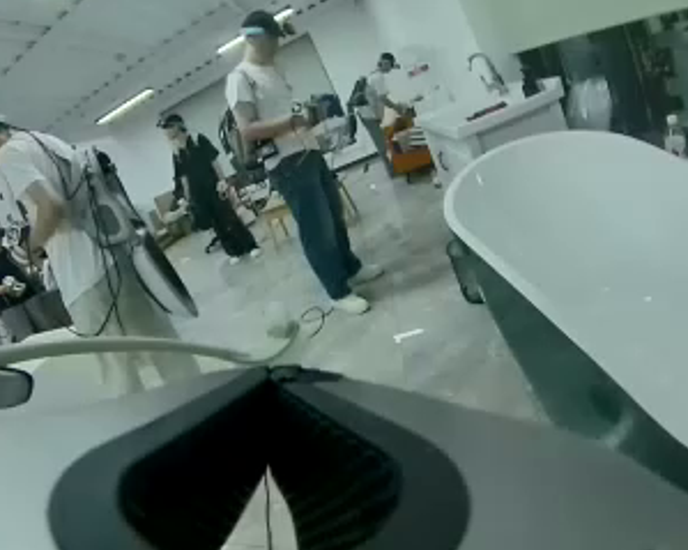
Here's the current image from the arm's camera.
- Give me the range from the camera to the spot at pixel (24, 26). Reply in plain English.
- 1.6 meters, roughly.
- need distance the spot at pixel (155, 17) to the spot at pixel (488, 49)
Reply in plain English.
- I get 3.5 meters.
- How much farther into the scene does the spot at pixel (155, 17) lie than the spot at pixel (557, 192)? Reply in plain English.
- Close to 1.6 meters.
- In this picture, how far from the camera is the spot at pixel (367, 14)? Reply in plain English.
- Looks like 4.0 meters.
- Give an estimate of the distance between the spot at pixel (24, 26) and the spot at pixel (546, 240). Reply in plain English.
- 3.9 meters
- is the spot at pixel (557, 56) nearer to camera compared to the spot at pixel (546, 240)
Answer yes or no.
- no
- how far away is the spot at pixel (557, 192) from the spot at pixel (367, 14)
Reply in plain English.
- 4.2 meters
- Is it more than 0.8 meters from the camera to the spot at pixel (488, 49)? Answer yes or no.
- yes
